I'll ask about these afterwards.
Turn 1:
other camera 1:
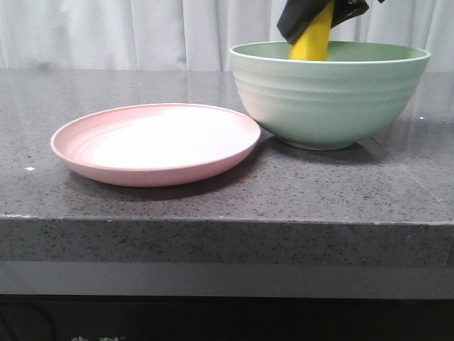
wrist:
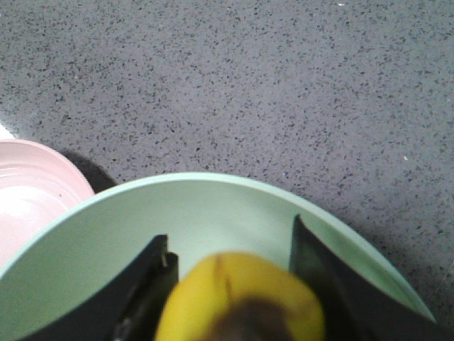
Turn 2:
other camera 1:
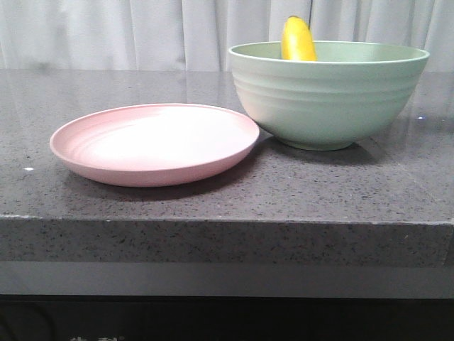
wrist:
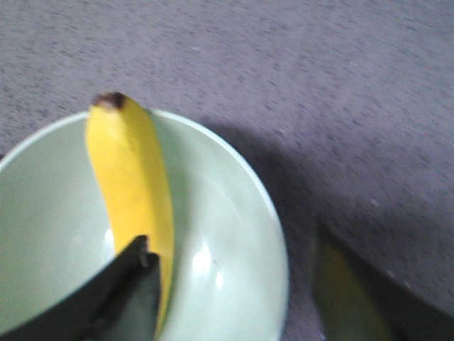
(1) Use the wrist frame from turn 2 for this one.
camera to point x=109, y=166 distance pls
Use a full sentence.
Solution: The camera depth at point x=109, y=166 is 196 mm.
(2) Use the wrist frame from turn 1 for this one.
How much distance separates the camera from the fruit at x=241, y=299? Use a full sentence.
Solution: The fruit at x=241, y=299 lies at roughly 77 mm from the camera.
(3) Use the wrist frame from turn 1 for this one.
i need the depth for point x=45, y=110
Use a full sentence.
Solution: The camera is separated from point x=45, y=110 by 295 mm.
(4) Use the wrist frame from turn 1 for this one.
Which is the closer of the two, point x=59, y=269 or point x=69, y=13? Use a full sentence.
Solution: Of point x=59, y=269 and point x=69, y=13, the lower depth value goes to point x=59, y=269.
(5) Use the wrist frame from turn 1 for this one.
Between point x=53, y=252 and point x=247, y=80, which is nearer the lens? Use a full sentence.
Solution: Of point x=247, y=80 and point x=53, y=252, the lower depth value goes to point x=53, y=252.
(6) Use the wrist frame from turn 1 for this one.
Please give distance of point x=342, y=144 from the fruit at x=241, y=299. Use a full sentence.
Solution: The estimated distance from the fruit at x=241, y=299 to point x=342, y=144 is 188 mm.
